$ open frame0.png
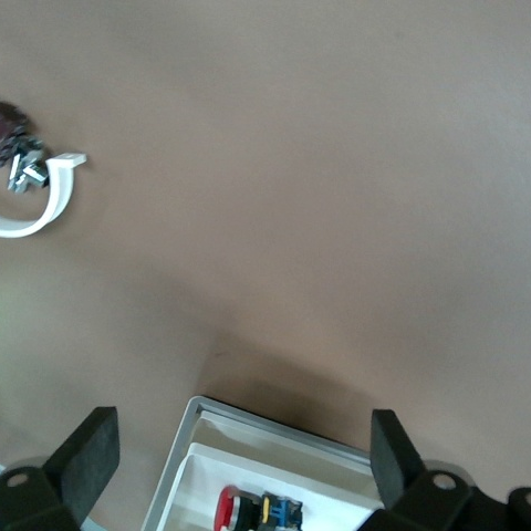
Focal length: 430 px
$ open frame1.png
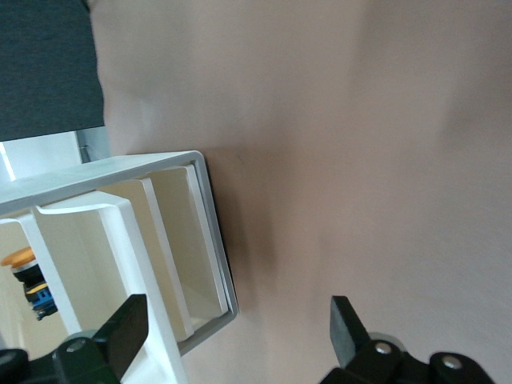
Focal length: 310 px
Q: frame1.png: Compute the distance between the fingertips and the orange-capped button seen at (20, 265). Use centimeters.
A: 29.5 cm
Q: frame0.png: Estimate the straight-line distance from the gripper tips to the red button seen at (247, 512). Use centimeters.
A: 41.7 cm
